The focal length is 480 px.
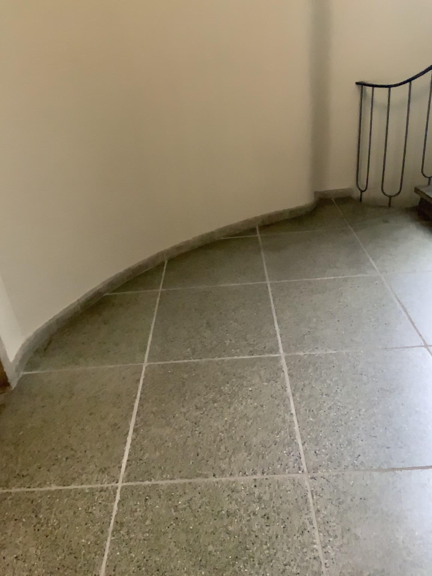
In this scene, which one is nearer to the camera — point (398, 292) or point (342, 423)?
point (342, 423)

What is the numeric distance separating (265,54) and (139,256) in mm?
1605

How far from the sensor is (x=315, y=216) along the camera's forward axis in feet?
12.6

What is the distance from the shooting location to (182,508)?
1637 millimetres

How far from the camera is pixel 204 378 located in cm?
223

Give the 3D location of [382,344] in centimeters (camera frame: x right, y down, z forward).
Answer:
(81, 30, 233)

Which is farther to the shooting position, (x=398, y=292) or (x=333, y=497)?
(x=398, y=292)

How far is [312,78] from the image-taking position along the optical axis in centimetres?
364

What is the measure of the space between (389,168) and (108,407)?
114 inches

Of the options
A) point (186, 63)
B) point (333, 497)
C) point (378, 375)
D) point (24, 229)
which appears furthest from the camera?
point (186, 63)

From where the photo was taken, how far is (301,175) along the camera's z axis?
3764 mm

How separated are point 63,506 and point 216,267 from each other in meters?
1.83

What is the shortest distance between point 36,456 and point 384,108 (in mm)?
3437

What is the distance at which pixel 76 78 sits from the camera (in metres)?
2.53

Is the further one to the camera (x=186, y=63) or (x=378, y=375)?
(x=186, y=63)

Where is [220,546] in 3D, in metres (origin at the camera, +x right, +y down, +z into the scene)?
(0.02, 0.83, 1.51)

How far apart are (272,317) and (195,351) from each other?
483 millimetres

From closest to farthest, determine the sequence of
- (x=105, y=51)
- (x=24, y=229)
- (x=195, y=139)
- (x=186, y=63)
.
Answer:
1. (x=24, y=229)
2. (x=105, y=51)
3. (x=186, y=63)
4. (x=195, y=139)

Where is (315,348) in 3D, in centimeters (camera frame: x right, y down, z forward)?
(49, 33, 235)

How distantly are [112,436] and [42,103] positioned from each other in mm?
1636

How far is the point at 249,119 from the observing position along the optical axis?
133 inches

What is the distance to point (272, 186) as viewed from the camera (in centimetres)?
371

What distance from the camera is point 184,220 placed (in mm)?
3422
